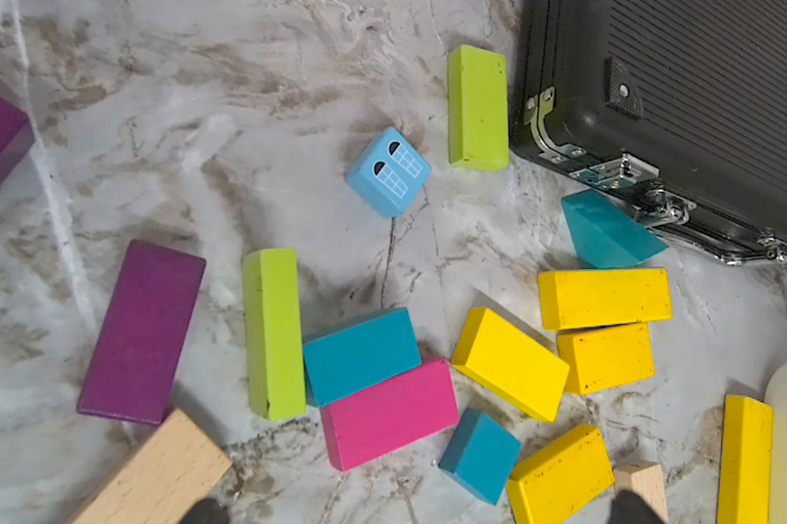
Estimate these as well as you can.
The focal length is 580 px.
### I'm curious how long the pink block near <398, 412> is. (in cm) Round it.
6 cm

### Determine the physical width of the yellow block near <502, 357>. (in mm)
32 mm

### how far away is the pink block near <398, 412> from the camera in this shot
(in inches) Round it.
10 in

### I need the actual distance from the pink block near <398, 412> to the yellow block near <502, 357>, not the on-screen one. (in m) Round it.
0.06 m

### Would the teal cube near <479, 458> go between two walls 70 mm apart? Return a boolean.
true

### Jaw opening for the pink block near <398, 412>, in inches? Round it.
1 in

